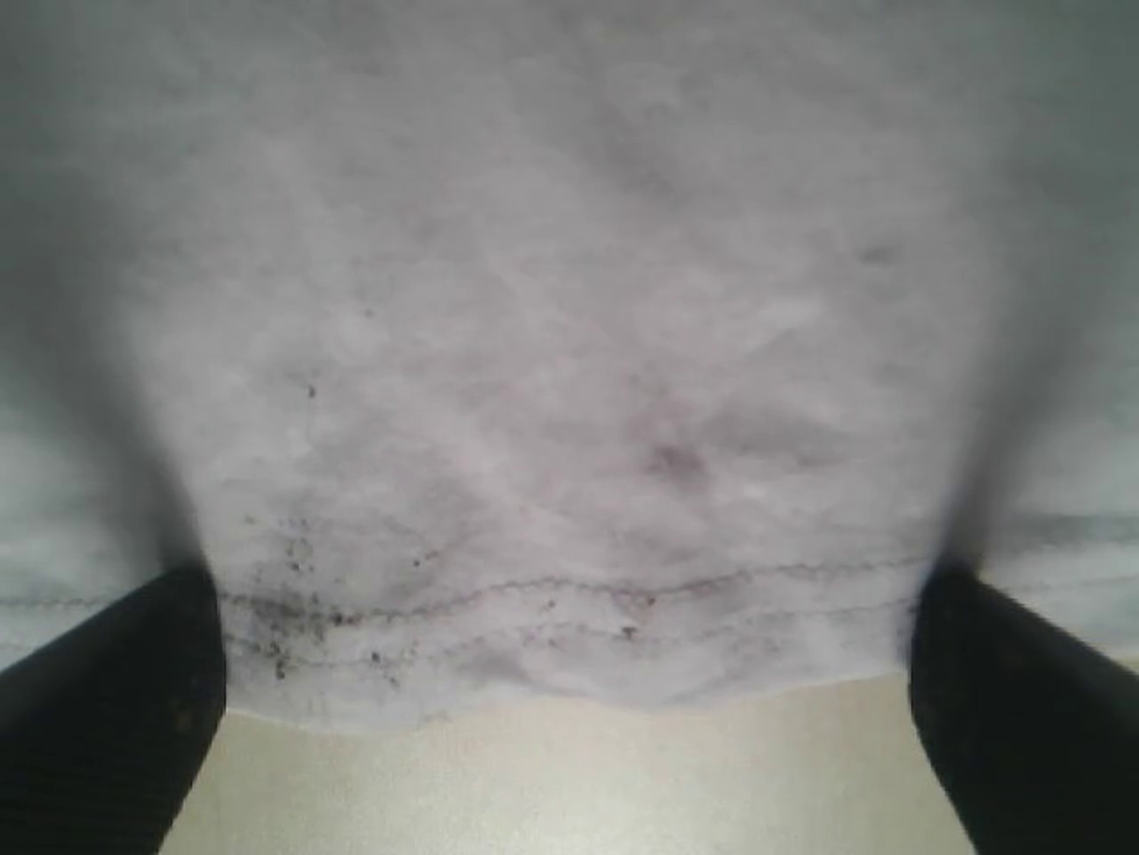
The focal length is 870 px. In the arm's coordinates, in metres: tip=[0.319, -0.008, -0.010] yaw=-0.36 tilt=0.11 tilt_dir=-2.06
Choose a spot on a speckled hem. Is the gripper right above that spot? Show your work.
Speckled hem: at (570, 604)
Going straight down, the gripper lands at: (577, 623)
Error right in the picture ≈ -0.001 m
Error up in the picture ≈ 0.003 m
Picture right, in the arm's axes = (cos(yaw), sin(yaw)) = (cos(-0.36), sin(-0.36)) = (0.936, -0.352)
Picture up, in the arm's axes = (-sin(yaw), cos(yaw)) = (0.352, 0.936)
Move = error right * picture right + error up * picture up = -0.001 * (0.936, -0.352) + 0.003 * (0.352, 0.936) = (0.000, 0.003) m
Goal = tip + move = (0.319, -0.008) + (0.000, 0.003) = (0.319, -0.005) m
Length of the move = sqrt(0.000^2 + 0.003^2) = 0.003 m
Lined up (within 0.02 m)? 0.003 < 0.02, so yes
